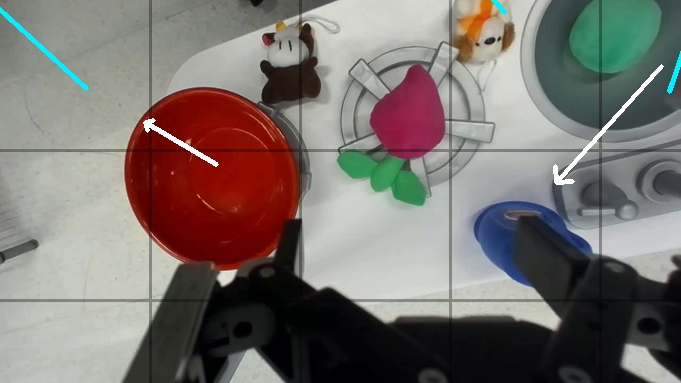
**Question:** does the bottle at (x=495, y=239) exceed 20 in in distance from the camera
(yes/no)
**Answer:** No.

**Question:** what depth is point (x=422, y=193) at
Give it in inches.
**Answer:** 14.2

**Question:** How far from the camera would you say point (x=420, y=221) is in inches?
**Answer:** 15.8

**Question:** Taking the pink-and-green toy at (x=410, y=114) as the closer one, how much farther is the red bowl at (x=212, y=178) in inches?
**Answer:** 2.8

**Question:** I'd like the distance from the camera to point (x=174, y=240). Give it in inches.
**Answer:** 14.3

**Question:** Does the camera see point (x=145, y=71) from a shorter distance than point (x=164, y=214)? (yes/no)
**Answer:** No.

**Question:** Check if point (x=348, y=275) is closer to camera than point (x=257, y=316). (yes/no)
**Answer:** No.

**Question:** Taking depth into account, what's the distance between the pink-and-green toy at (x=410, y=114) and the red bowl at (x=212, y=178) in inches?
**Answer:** 8.1

